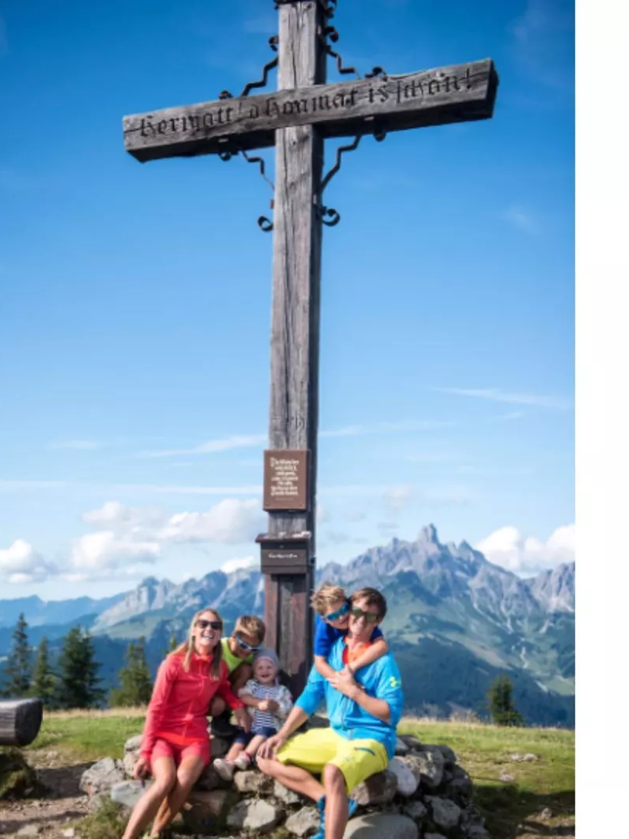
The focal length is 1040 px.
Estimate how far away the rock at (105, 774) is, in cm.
543.0
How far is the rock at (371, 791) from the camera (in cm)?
483.6
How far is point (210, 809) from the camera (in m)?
5.070
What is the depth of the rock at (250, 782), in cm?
508.6
